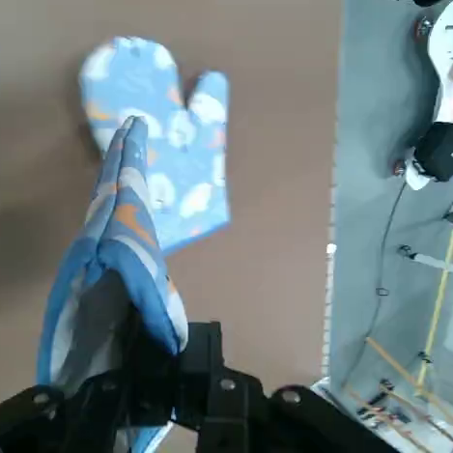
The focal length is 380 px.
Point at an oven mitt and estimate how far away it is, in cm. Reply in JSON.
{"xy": [129, 75], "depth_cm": 38.8}
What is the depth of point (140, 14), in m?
0.390
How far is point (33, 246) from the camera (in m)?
0.429
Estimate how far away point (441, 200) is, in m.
2.381
